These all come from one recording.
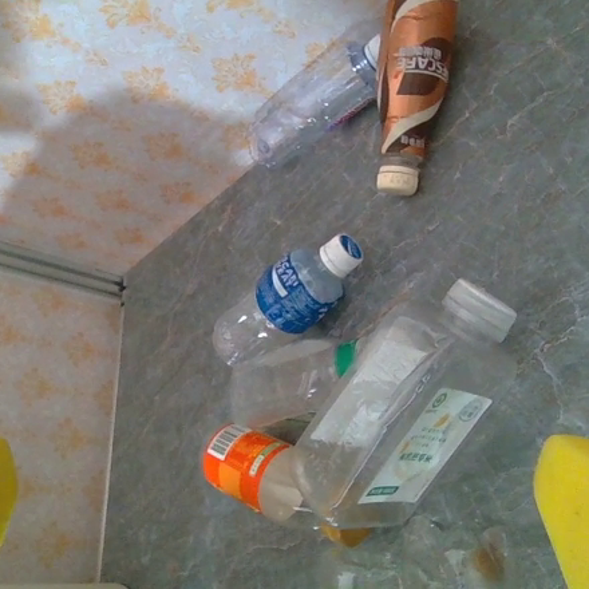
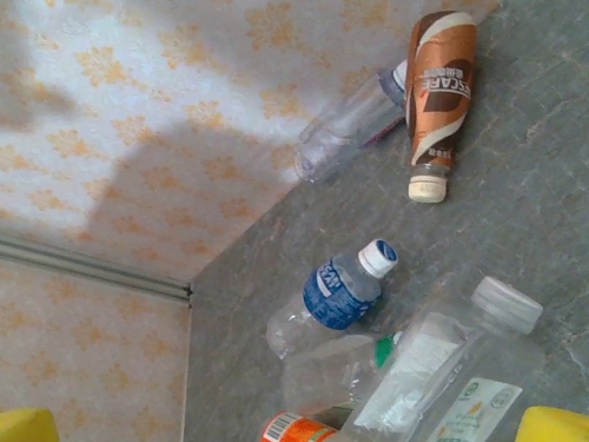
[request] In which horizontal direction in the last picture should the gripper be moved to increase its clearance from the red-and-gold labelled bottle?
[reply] Left.
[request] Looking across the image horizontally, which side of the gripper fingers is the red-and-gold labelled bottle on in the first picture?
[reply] Right.
